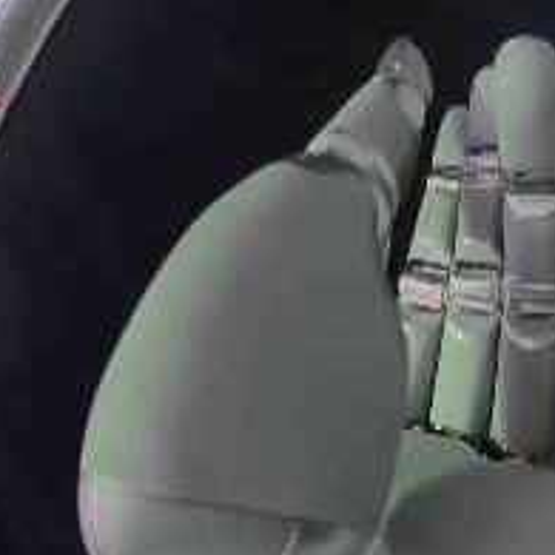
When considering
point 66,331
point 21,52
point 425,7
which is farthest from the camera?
point 21,52

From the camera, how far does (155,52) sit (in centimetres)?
112.5

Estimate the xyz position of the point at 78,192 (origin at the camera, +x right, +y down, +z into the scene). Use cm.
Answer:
(-63.0, -19.2, 114.0)

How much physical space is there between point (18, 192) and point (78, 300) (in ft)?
1.815

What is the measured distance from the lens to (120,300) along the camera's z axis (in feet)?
3.202

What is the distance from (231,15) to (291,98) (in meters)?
0.347

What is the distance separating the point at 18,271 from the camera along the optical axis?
1200 mm

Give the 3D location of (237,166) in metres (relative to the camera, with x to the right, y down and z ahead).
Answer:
(-0.097, -0.206, 0.899)

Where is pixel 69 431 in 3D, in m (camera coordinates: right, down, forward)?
(-0.569, 0.343, 0.980)

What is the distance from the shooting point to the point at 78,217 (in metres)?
1.117

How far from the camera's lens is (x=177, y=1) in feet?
3.746

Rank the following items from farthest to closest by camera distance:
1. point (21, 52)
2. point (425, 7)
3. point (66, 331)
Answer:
1. point (21, 52)
2. point (66, 331)
3. point (425, 7)

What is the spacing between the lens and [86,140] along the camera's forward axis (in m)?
1.173

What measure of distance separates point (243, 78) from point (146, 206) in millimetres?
369

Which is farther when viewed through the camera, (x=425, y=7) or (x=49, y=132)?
(x=49, y=132)

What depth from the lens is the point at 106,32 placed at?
1.272 meters

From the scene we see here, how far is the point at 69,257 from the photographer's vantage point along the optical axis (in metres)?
1.101

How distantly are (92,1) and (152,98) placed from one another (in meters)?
0.700

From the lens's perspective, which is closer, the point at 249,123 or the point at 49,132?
the point at 249,123

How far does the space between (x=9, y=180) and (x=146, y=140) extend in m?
0.737

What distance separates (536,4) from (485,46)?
0.578 feet

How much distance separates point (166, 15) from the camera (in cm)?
114.9
